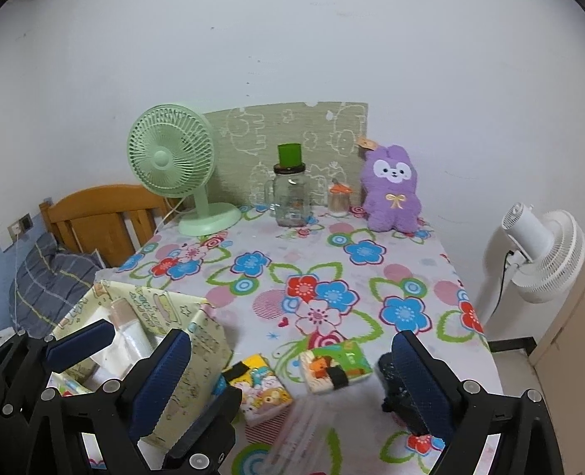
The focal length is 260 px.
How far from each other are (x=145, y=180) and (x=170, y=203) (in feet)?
0.768

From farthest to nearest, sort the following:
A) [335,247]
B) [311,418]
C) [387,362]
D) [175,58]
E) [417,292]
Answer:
[175,58]
[335,247]
[417,292]
[387,362]
[311,418]

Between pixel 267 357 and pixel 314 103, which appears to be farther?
pixel 314 103

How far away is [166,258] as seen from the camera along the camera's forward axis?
20.39 inches

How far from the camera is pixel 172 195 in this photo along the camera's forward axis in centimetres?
54.5

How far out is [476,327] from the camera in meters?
0.290

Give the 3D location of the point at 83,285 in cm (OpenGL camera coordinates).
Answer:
(-79.7, -16.2, -72.7)

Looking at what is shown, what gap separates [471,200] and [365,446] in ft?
2.306

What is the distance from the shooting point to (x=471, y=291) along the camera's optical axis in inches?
29.71

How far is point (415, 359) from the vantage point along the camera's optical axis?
8.3 centimetres

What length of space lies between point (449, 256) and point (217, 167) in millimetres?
766

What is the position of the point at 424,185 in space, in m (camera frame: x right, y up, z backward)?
(0.360, 0.149, -0.631)

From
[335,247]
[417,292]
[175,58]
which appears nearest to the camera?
[417,292]

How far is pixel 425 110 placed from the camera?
0.535m

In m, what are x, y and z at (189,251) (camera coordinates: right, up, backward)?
(-0.228, -0.028, -0.534)

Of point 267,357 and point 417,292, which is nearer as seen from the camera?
point 267,357

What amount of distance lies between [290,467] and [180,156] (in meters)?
0.529

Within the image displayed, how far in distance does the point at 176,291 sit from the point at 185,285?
20 millimetres

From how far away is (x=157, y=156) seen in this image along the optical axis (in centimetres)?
45.5

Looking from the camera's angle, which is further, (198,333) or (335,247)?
(335,247)

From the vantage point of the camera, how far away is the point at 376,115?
0.569 meters

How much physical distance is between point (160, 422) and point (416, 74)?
30.81 inches

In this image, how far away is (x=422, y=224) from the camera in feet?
1.908
